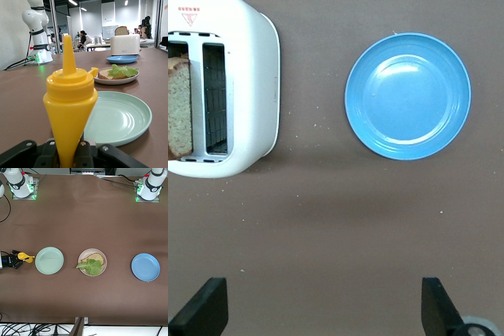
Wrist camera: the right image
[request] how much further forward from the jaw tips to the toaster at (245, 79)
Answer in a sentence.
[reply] Looking down the gripper's axis, the fingertips are behind the toaster at (245, 79) by 22.9cm.
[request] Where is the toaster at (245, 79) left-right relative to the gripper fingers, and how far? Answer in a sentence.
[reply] The left/right displacement of the toaster at (245, 79) relative to the tool tip is 10.6cm left.
